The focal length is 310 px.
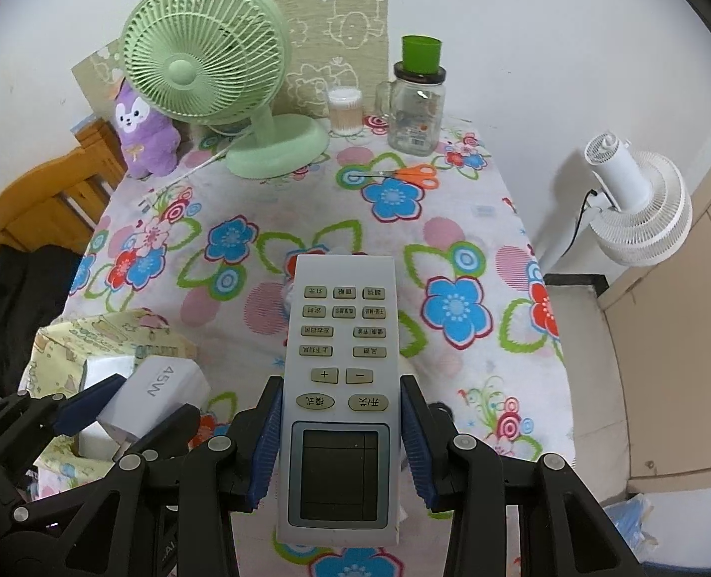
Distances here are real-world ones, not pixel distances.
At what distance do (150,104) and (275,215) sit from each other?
243 mm

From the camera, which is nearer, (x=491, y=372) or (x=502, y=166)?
(x=491, y=372)

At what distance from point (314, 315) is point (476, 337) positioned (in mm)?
231

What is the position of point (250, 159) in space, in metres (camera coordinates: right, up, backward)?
(-0.161, 0.204, -0.429)

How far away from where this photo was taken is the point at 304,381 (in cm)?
10.8

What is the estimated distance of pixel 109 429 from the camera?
110 mm

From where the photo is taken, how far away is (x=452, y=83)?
453mm

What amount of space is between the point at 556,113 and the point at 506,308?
0.501 m

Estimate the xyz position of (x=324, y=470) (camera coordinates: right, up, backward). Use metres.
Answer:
(-0.010, -0.063, -0.093)

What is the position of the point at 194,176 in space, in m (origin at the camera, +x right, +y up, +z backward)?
(-0.273, 0.197, -0.451)

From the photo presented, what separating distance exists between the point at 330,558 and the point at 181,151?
2.248 feet

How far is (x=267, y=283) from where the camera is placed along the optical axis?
1.108ft

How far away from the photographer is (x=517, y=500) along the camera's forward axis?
0.201 feet

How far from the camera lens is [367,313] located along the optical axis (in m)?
0.121

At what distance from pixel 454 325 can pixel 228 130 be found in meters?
0.523

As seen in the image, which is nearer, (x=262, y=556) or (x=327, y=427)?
(x=327, y=427)

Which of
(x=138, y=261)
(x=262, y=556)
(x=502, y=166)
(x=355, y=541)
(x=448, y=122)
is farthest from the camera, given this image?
(x=502, y=166)

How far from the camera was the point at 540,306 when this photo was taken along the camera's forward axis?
313mm

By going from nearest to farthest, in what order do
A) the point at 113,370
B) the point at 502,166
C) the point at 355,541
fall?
1. the point at 355,541
2. the point at 113,370
3. the point at 502,166

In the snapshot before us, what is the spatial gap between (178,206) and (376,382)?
45.4 centimetres

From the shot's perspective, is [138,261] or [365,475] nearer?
[365,475]

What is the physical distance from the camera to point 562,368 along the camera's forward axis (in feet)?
0.902

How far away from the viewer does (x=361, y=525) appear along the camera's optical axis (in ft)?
0.269
